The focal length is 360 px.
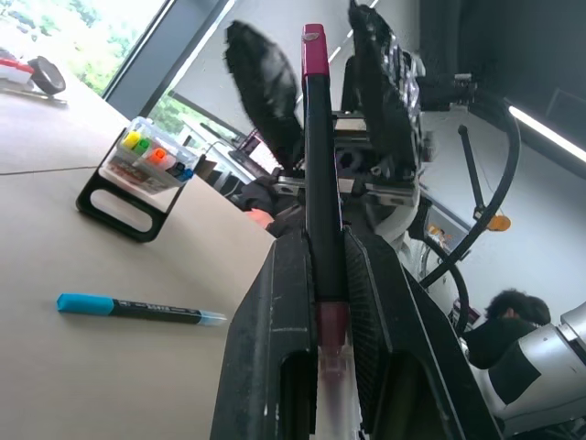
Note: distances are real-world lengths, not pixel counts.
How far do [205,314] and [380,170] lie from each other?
0.217 metres

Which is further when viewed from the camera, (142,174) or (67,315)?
(142,174)

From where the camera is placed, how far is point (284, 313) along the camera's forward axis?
61mm

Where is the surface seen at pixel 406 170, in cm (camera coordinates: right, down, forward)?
(4.6, -2.1, 14.7)

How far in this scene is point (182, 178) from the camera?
34.8cm

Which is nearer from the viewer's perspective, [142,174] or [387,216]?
[387,216]

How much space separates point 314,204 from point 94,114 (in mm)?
619

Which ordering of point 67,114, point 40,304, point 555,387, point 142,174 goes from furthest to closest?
point 67,114 > point 142,174 > point 555,387 > point 40,304

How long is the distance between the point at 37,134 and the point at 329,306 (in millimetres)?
439

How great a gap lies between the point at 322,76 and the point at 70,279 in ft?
0.723

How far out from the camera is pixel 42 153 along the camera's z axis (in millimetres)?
364

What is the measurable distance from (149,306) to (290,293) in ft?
0.763

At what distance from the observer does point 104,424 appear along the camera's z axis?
0.177 metres

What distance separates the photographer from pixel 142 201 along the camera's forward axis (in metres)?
0.350

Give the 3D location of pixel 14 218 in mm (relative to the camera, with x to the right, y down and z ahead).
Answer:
(-200, -3, 256)

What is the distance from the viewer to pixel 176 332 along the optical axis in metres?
0.275

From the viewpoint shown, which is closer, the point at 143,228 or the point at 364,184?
the point at 364,184

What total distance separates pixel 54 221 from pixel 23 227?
3.4 cm

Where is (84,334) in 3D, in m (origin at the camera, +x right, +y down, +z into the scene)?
(-0.125, 0.067, 0.215)

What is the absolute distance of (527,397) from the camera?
11.06 inches

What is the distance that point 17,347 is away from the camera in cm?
17.9

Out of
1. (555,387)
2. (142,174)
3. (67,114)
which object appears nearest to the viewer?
(555,387)

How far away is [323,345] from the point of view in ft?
0.259
